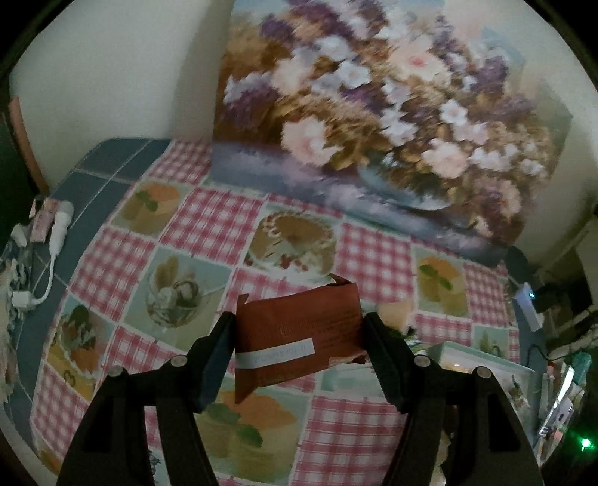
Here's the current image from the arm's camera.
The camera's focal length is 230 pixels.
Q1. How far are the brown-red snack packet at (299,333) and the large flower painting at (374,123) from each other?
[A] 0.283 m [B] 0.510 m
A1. A

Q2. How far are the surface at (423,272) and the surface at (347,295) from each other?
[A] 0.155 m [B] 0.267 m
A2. B

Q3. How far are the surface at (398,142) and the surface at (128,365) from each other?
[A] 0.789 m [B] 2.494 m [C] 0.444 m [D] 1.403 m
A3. C

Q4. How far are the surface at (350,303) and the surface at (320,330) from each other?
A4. 0.021 m

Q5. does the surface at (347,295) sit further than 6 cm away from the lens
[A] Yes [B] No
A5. A

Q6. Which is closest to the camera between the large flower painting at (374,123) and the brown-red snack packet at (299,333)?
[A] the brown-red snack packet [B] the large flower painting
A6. A

